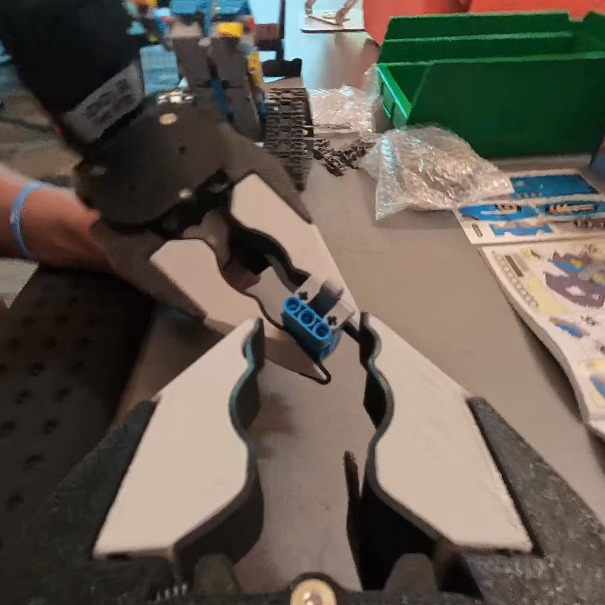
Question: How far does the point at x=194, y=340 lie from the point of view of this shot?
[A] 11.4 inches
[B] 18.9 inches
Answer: A

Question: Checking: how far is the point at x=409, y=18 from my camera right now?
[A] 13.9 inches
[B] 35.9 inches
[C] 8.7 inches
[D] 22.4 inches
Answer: D

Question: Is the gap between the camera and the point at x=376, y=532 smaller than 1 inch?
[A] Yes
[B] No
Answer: B

